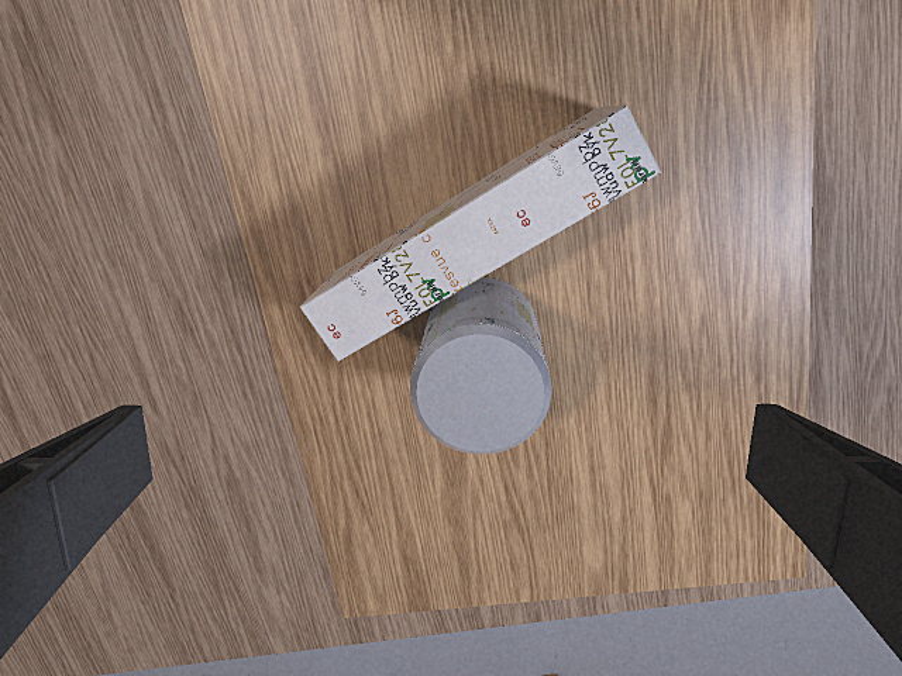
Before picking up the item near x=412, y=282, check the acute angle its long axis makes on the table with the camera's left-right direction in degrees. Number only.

32

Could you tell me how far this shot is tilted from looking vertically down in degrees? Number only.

19

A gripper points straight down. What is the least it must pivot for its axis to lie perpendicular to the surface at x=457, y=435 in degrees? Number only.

0

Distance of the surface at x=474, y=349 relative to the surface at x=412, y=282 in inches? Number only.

1.9

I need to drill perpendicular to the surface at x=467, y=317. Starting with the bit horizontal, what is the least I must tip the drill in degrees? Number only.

0

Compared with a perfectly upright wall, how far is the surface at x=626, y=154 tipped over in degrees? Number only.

90

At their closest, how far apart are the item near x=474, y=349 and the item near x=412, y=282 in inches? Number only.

0.5

